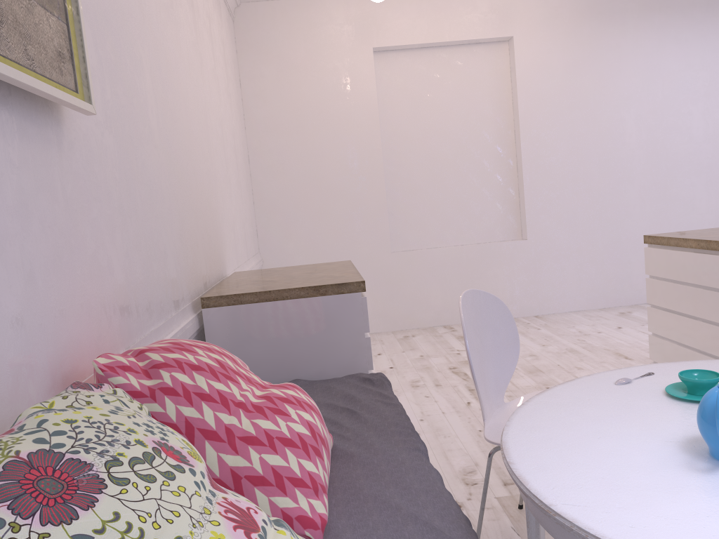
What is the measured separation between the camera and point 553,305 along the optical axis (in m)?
5.66

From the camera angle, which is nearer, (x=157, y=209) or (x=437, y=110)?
(x=157, y=209)

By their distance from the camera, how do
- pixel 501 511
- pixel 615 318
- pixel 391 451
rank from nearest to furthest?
pixel 391 451, pixel 501 511, pixel 615 318

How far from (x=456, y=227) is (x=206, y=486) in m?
5.02

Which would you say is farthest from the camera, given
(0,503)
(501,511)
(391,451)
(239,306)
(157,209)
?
(239,306)

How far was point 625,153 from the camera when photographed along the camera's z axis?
5.58m

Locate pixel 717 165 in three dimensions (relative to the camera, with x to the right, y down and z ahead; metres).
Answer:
(3.25, -0.94, 5.65)

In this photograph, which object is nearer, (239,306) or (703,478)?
(703,478)

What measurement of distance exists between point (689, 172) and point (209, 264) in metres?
4.64

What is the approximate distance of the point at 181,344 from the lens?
4.48 feet

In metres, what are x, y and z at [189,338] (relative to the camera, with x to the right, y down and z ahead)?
(-0.64, 0.26, 2.32)

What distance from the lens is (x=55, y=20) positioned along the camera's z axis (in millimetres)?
1212

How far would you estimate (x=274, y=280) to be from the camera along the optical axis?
283cm

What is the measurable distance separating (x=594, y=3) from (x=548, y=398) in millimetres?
4981

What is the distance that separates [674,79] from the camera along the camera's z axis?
5.55m

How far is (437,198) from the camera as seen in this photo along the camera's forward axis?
5636 mm

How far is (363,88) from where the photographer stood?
536 cm

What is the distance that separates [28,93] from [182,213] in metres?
1.28

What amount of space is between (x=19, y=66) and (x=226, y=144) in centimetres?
303

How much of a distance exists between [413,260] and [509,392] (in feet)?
7.08

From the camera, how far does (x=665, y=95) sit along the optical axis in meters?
5.55

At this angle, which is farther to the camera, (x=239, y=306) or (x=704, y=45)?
(x=704, y=45)

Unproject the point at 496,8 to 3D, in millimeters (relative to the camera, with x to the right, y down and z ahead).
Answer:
(1186, -2259, 5379)
